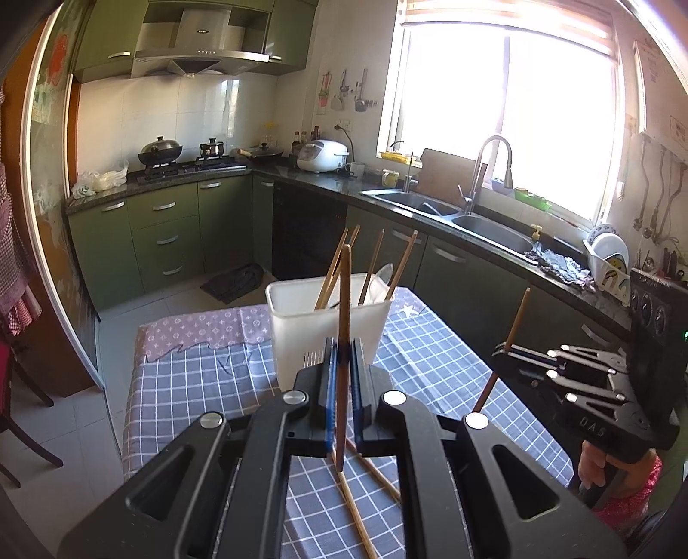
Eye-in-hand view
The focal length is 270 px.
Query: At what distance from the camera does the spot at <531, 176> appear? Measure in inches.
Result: 40.8 in
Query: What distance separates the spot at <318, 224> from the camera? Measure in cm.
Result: 130.8 cm
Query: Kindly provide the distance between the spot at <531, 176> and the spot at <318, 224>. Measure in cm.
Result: 116.7 cm
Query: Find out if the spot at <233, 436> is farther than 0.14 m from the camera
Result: No
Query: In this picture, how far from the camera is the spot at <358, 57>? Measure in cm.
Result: 134.7 cm
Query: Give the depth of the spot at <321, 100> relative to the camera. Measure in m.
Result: 1.681 m
